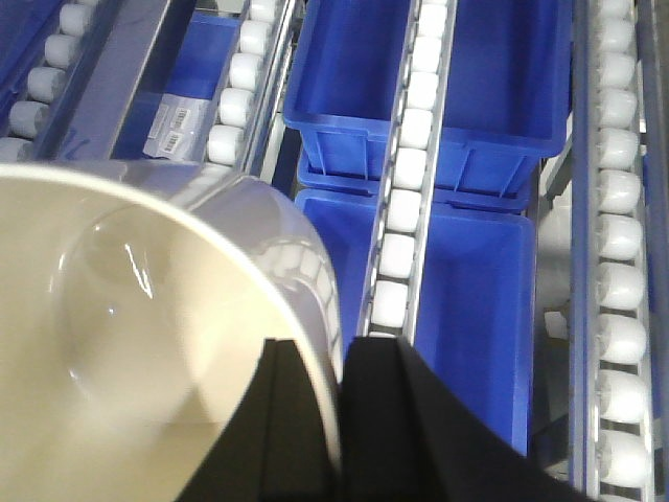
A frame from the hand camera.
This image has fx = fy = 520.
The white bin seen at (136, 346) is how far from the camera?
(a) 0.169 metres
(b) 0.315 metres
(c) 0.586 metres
a
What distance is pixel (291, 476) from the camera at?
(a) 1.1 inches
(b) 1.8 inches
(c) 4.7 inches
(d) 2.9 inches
d
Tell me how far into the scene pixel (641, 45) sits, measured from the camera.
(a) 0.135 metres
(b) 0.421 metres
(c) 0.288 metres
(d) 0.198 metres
b
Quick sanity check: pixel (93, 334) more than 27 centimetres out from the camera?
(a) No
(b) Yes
a
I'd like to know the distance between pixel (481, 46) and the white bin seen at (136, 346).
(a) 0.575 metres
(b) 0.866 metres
b
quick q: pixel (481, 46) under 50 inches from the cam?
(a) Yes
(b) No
a
